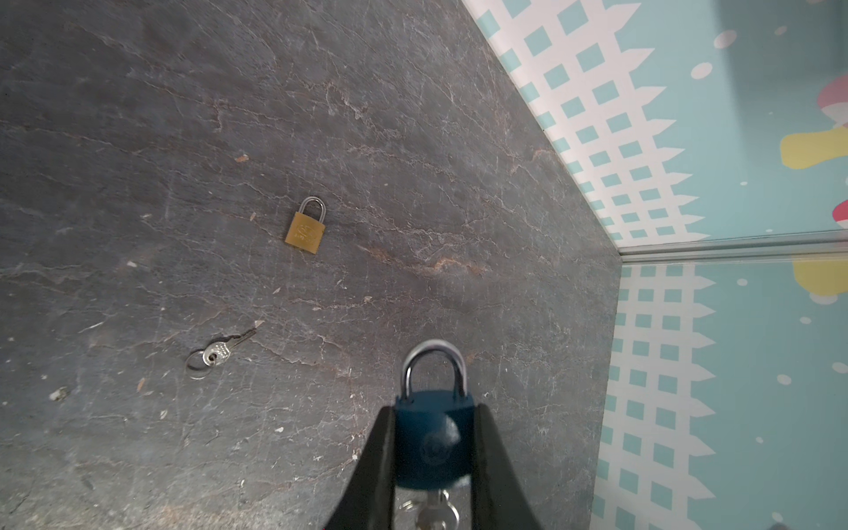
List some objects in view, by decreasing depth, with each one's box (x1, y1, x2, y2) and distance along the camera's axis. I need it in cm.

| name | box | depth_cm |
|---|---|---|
| brass padlock | [285, 196, 326, 254] | 23.0 |
| silver key | [203, 329, 256, 367] | 19.8 |

